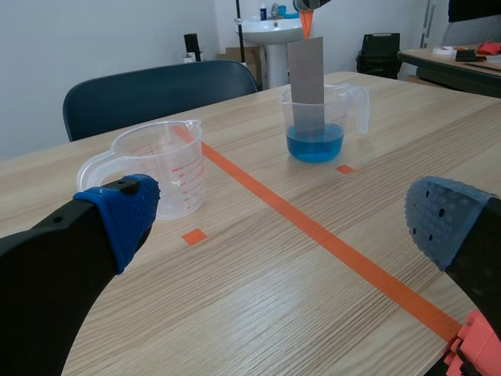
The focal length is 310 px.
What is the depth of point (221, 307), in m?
0.238
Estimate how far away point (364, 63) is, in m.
2.316
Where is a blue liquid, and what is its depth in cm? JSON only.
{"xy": [317, 145], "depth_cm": 40.9}
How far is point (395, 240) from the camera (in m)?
0.286
